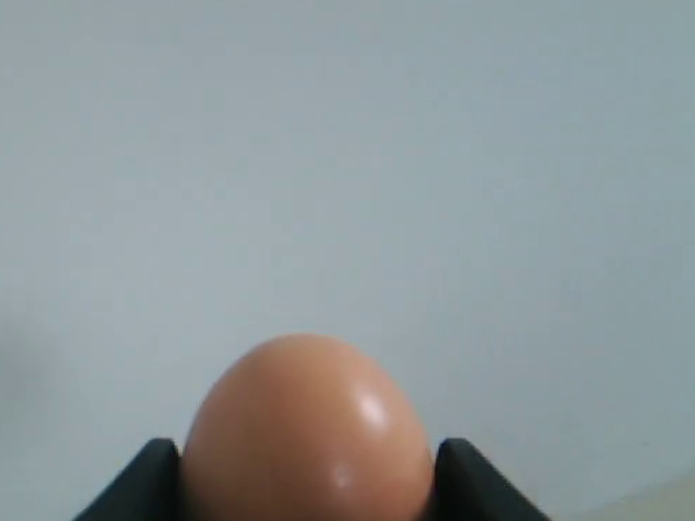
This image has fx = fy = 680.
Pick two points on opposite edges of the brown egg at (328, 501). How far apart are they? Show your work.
Physical span ≈ 3.7 cm
Edges: (183, 501), (431, 501)
Span in the image = 431 - 183 = 248 px
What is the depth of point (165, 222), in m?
0.393
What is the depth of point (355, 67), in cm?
37.2
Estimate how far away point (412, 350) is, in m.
0.449
